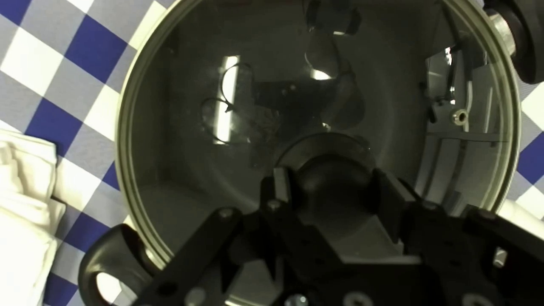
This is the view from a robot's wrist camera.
how much further is the spot at pixel <529, 202> than the spot at pixel <162, 259> from the cam
(in cm) No need to be exact. Just the number. 13
how much further is the spot at pixel <120, 230> than the spot at pixel <367, 272> from the cam
(in cm) No need to be exact. Just the number. 13
how much further is the spot at pixel <30, 280> than the spot at pixel <481, 58> from the cam
(in cm) No need to be exact. Just the number. 11
Give the 3D distance separating the spot at pixel <516, 233> and the spot at pixel <367, 272>. (in cm) No need to be exact. Just the number. 6
